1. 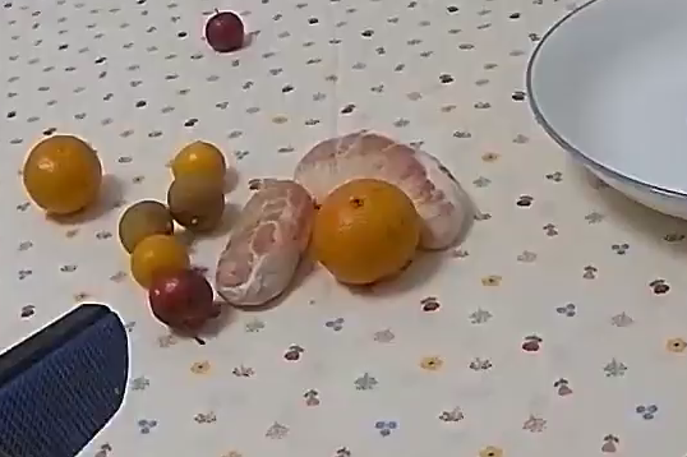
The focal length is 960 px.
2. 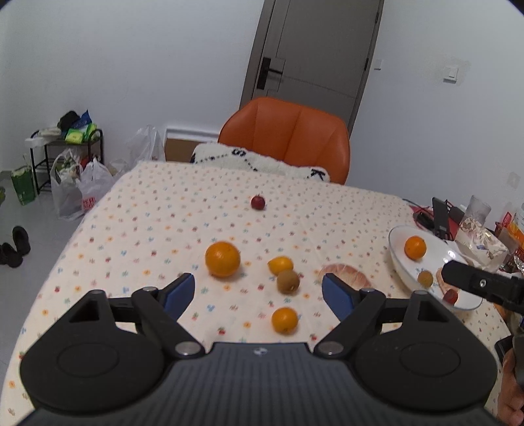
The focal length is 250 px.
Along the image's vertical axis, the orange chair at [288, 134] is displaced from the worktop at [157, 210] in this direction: up.
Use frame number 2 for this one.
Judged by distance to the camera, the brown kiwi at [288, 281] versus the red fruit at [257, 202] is closer.
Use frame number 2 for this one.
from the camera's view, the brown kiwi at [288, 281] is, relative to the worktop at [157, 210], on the right.
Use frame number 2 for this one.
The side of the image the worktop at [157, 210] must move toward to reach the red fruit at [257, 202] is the right.
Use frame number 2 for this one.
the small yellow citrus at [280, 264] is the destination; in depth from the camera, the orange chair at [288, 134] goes closer
